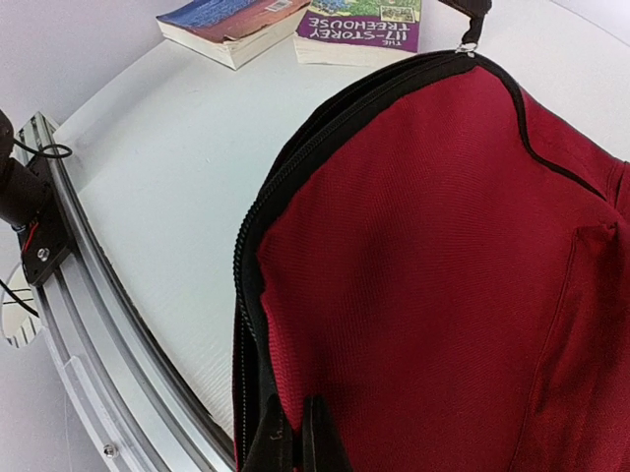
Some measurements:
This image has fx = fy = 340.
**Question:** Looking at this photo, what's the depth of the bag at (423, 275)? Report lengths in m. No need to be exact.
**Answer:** 0.16m.

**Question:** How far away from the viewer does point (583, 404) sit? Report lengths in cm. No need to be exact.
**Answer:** 14cm.

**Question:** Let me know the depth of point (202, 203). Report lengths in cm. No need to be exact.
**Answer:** 28cm.

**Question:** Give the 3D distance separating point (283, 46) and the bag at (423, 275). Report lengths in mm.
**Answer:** 330mm.

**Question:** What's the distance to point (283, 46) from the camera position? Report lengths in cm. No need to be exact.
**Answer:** 36cm.

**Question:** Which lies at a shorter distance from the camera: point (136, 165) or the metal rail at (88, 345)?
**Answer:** The metal rail at (88, 345).

